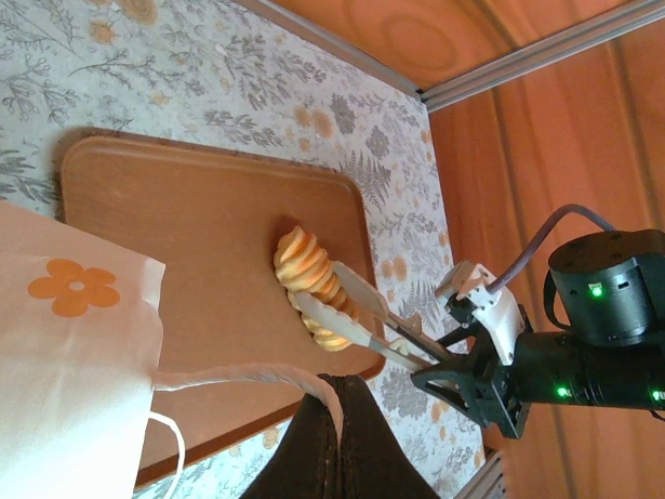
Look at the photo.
What's the depth to the spot at pixel column 399, row 397? Use a full sentence.
The distance between the lens and the spot at pixel column 399, row 397 is 60.6 centimeters.
Tell me the distance from the camera to the spot at pixel column 651, row 95. Use a full sentence.
The spot at pixel column 651, row 95 is at a depth of 67.6 centimeters.
When you look at this photo, can you tell me which of the two, the spot at pixel column 452, row 143 or the spot at pixel column 459, row 418, is positioned farther away from the camera that took it? Use a full sentence.
Comparing the spot at pixel column 452, row 143 with the spot at pixel column 459, row 418, the object at greater depth is the spot at pixel column 452, row 143.
